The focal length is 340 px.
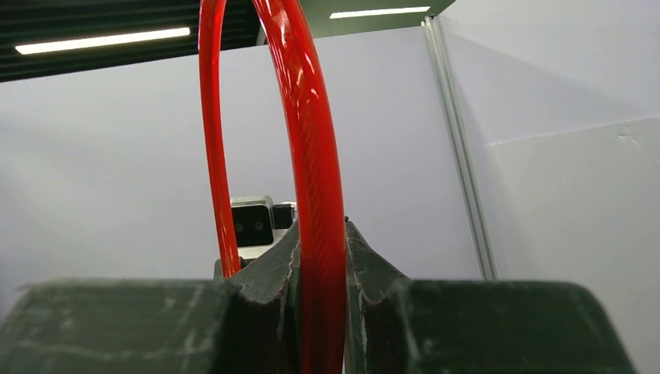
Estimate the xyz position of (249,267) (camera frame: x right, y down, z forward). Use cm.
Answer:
(-2.2, 2.2, 9.2)

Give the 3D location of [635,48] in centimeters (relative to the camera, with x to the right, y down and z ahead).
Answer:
(45.2, -20.7, 49.7)

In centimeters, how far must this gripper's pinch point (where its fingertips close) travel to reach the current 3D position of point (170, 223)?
61.6

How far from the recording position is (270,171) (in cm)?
73.3

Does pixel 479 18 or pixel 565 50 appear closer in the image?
pixel 565 50

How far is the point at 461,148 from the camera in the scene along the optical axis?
0.856 meters

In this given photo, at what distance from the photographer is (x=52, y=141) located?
0.617m

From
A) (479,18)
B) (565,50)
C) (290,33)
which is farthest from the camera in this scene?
(479,18)

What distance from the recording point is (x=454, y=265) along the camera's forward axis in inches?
34.06

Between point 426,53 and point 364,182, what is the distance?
1.223ft

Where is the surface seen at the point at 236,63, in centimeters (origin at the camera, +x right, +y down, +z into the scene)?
(-20.3, -26.6, 71.6)

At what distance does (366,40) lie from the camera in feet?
2.645

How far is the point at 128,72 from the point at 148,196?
24.5 centimetres

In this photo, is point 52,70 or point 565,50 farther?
point 52,70

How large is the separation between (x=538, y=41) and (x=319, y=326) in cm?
72.9

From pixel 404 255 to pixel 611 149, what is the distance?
1.497ft

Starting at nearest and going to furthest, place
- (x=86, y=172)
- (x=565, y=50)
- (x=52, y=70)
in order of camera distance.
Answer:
(x=565, y=50) → (x=86, y=172) → (x=52, y=70)

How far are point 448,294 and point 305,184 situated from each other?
7.2 centimetres

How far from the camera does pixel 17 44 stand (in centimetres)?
244.6

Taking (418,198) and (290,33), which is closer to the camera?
(290,33)

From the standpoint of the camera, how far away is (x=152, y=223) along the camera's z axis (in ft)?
2.176

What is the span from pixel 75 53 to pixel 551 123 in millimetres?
3437

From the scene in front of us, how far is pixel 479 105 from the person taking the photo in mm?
796

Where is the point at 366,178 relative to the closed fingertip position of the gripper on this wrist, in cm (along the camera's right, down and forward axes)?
(8.4, -4.1, 64.9)

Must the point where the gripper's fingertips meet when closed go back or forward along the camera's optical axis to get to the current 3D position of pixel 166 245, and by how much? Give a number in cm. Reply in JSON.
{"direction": "forward", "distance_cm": 52.1}

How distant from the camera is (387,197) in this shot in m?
0.814

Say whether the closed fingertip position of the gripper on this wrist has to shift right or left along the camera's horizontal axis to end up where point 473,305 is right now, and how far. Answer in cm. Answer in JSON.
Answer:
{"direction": "right", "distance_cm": 1.7}
